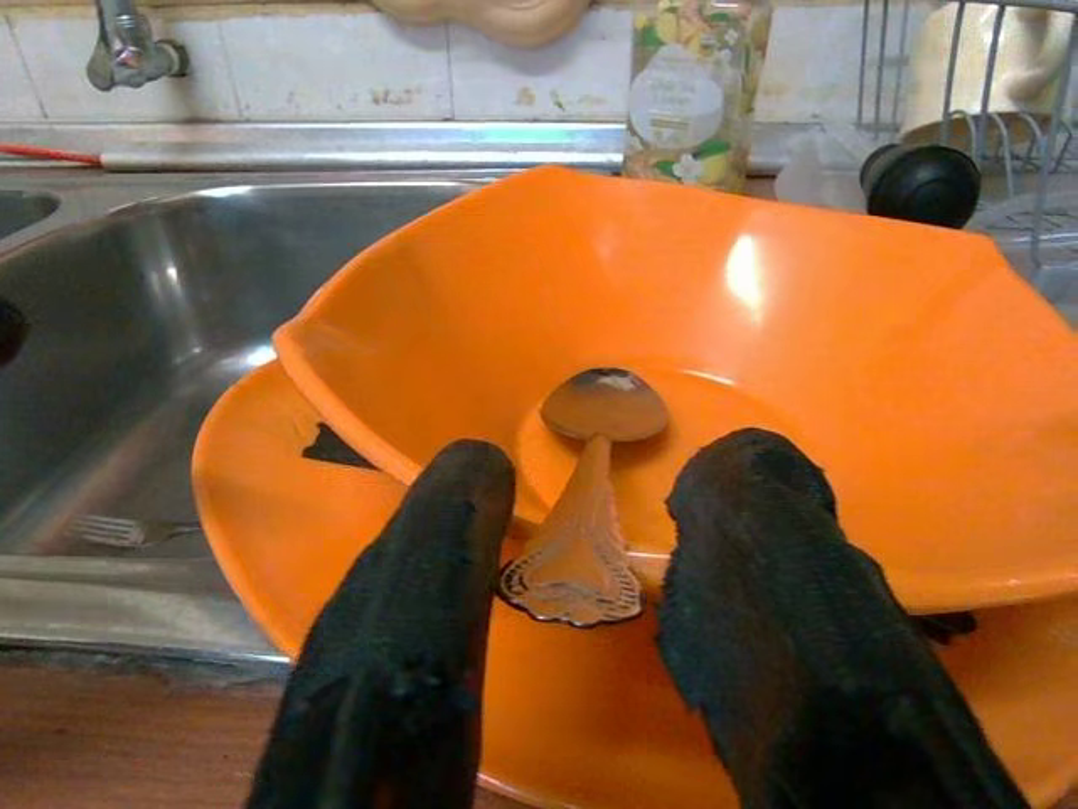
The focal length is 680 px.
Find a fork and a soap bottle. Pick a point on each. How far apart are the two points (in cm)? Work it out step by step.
Fork: at (118, 531), depth ≈ 42.2 cm
Soap bottle: at (698, 49), depth ≈ 38.5 cm
Difference across the image ≈ 45.3 cm
Depth difference = 42.2 − 38.5 = 3.7 cm
Straight-line distance = √(difference across the image² + depth difference²) = √(45.3² + 3.7²) = 45.5 cm
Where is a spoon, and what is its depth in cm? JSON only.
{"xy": [570, 577], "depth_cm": 10.3}
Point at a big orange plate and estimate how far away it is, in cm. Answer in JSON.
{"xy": [590, 728], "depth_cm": 13.1}
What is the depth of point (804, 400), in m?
0.217
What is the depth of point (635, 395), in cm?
21.7
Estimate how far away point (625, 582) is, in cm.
10.2
